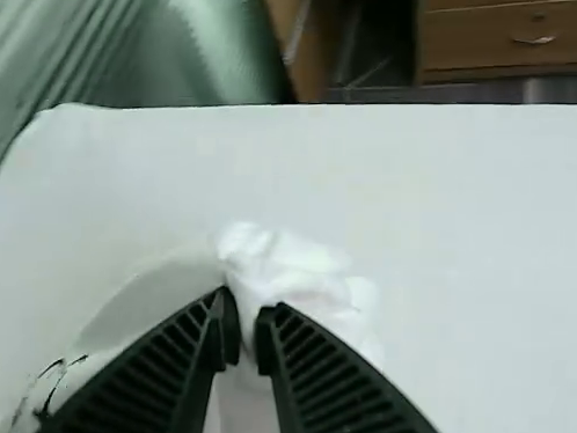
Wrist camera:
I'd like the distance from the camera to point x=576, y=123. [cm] I'd estimate 43.1 centimeters.
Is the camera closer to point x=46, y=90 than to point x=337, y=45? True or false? true
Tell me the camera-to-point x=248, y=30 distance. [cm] Depth: 110.6 centimeters.
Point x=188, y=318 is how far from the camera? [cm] It's roughly 11.8 centimeters from the lens.
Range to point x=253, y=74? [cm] About 116.3 centimeters.
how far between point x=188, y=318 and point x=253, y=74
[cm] Around 109.9 centimeters.
